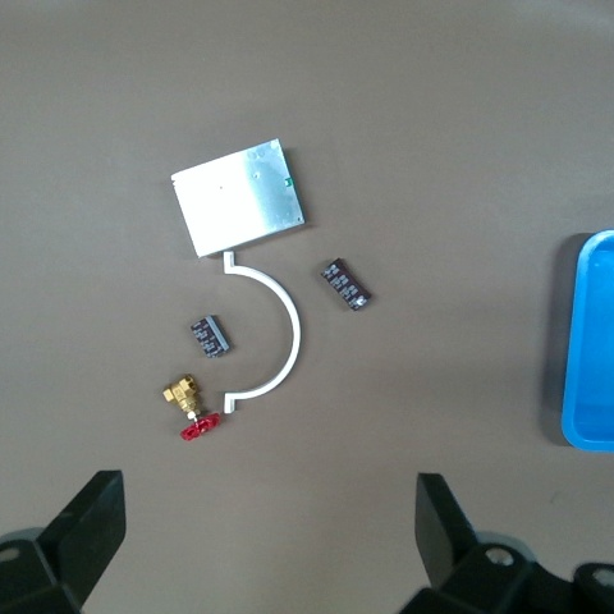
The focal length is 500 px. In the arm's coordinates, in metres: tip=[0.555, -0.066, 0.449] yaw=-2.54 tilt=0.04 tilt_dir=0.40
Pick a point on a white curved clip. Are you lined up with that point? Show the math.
White curved clip: at (229, 267)
Spot straight below the gripper: (306, 332)
Gap right in the picture ~ -0.088 m
Gap up in the picture ~ 0.081 m
Picture right, in the arm's axes = (cos(yaw), sin(yaw)) = (cos(-2.54), sin(-2.54)) = (-0.824, -0.566)
Picture up, in the arm's axes = (-sin(yaw), cos(yaw)) = (0.566, -0.824)
Move = gap right * picture right + gap up * picture up = -0.088 * (-0.824, -0.566) + 0.081 * (0.566, -0.824) = (0.118, -0.017) m
New position = tip + move = (0.555, -0.066) + (0.118, -0.017) = (0.673, -0.083) m
Length of the move = sqrt(0.118**2 + (-0.017)**2) = 0.119 m
Lined up (within 0.02 m)? 0.119 >= 0.02, so no
